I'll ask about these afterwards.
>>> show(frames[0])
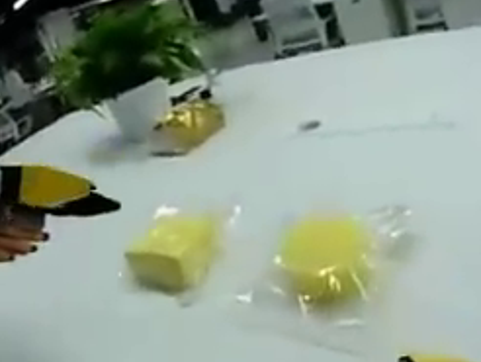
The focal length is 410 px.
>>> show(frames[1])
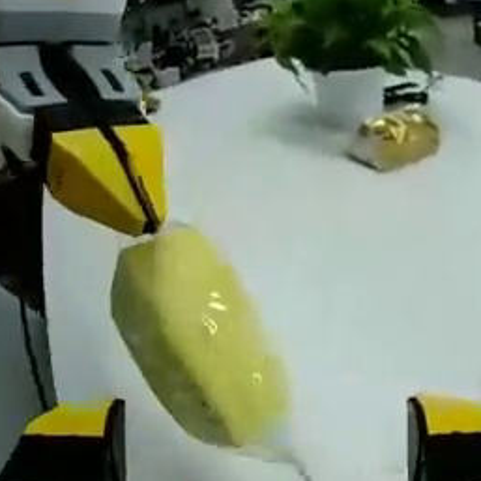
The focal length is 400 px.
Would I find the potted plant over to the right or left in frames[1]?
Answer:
right
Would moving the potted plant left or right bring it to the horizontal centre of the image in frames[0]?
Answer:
right
